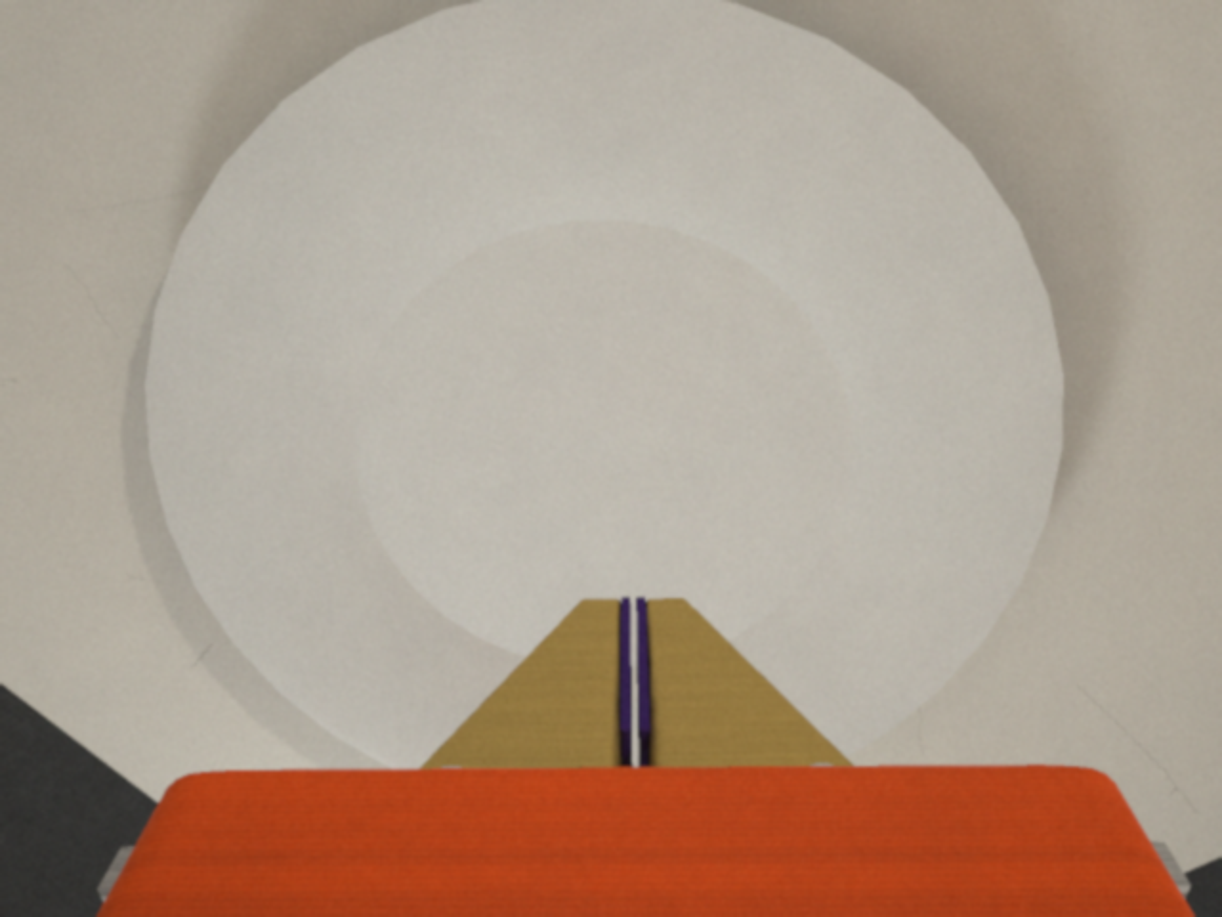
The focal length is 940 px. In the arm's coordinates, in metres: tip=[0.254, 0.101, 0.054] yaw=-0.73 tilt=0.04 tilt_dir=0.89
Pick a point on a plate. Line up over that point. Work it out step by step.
Plate: at (602, 367)
Spot straight below the gripper: (631, 389)
Error right in the image ~ -0.007 m
Error up in the image ~ 0.006 m
Image right, in the arm's axes = (cos(yaw), sin(yaw)) = (cos(-0.73), sin(-0.73)) = (0.745, -0.667)
Image up, in the arm's axes = (-sin(yaw), cos(yaw)) = (0.667, 0.745)
Move = error right * image right + error up * image up = -0.007 * (0.745, -0.667) + 0.006 * (0.667, 0.745) = (-0.001, 0.009) m
Target = tip + move = (0.254, 0.101) + (-0.001, 0.009) = (0.253, 0.110) m
Length of the move = sqrt((-0.001)**2 + 0.009**2) = 0.009 m
Lined up before moving (within 0.02 m)? 0.009 < 0.02, so yes
